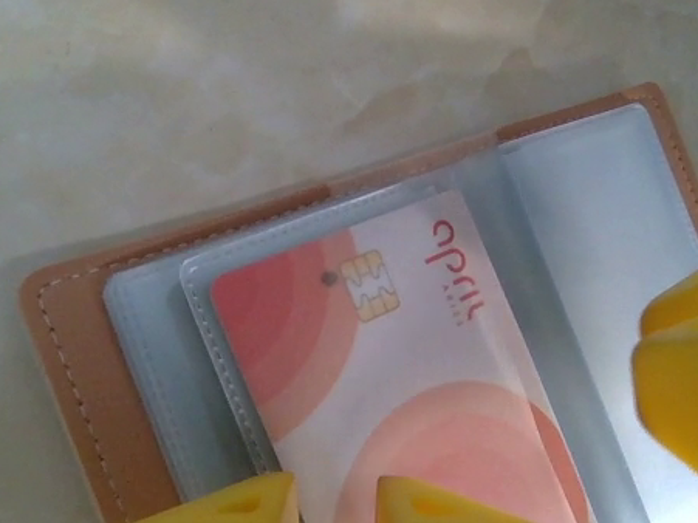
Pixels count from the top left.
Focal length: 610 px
**Camera-to-surface at x=375, y=6 range?
a: 13.6 cm
b: 21.1 cm
c: 50.7 cm
d: 32.7 cm**
a

**What is the distance between the camera and the pink-and-white credit card near x=420, y=372?
a: 11.0 cm
b: 33.0 cm
c: 19.1 cm**
a

**How far into the scene is the card holder near x=79, y=356, counting from the camera?
a: 9.5 cm
b: 3.1 cm
c: 16.5 cm
d: 5.4 cm**
a

**I'd like the distance from the camera to the surface at x=192, y=362.
a: 6.3 cm
b: 14.6 cm
c: 9.6 cm
d: 22.2 cm**
c

